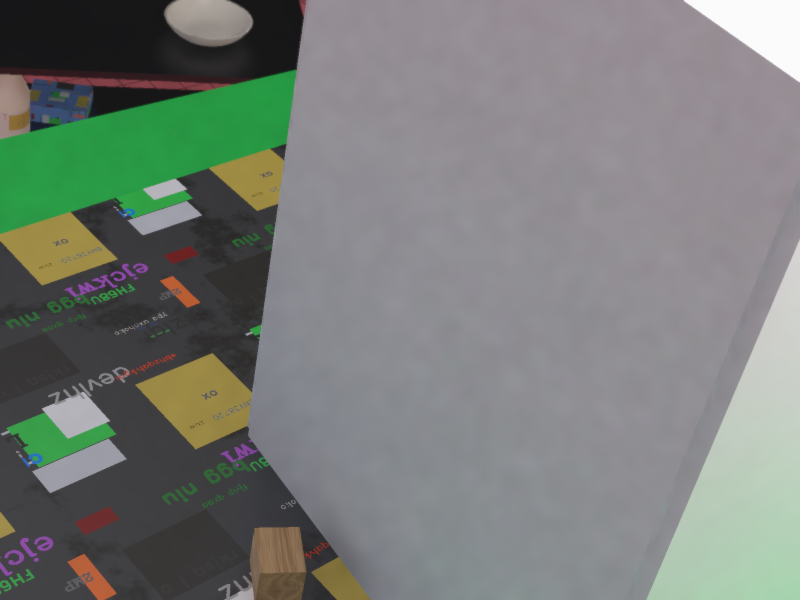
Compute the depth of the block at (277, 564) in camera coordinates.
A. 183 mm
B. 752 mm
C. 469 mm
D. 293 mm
B
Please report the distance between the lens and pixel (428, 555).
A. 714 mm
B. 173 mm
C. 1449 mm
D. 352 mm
A
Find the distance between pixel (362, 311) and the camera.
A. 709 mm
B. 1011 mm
A
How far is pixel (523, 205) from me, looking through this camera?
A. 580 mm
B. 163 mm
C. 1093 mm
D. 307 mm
A
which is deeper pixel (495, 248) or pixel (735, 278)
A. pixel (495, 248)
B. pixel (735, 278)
A
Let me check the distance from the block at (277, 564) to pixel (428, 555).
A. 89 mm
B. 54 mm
A
